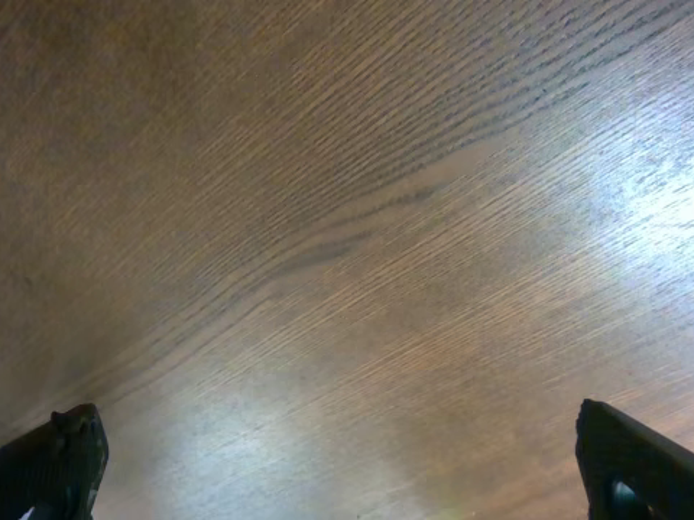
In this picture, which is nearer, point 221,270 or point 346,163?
point 346,163

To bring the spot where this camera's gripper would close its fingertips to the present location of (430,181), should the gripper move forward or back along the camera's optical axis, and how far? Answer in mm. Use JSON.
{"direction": "forward", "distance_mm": 127}

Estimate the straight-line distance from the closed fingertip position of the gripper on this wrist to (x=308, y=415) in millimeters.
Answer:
222

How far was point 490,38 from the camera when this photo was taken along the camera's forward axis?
0.623ft

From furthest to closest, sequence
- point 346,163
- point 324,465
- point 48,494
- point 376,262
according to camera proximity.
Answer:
point 324,465 > point 376,262 > point 346,163 > point 48,494

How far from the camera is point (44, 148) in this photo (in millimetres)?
217

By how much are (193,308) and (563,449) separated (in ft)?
0.84

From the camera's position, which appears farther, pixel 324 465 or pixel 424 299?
pixel 324 465

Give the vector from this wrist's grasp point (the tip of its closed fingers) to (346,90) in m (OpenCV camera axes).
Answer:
(0.003, -0.107, 0.106)

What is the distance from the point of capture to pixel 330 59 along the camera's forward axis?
195mm

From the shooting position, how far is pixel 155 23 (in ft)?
0.62

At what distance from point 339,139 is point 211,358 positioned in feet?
0.51

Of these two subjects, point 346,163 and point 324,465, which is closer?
point 346,163

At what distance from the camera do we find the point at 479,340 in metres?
0.27

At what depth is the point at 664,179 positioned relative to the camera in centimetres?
21.8

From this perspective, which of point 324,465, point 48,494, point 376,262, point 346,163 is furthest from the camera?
point 324,465

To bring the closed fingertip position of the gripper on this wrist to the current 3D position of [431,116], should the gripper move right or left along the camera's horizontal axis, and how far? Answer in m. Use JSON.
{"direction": "right", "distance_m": 0.041}

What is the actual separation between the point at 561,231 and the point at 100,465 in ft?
0.71

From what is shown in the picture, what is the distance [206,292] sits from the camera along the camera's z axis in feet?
0.84

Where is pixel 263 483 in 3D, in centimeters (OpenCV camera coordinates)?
(-6.2, 16.5, 34.4)

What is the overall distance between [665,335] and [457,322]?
0.377 feet

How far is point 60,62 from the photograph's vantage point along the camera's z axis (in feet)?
0.65

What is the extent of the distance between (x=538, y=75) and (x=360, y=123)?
3.00 inches

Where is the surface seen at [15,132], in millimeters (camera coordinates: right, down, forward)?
(-157, -61, 214)

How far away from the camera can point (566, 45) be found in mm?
191

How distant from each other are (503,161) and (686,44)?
0.08 metres

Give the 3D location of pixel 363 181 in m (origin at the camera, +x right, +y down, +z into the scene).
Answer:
(0.008, -0.037, 0.222)
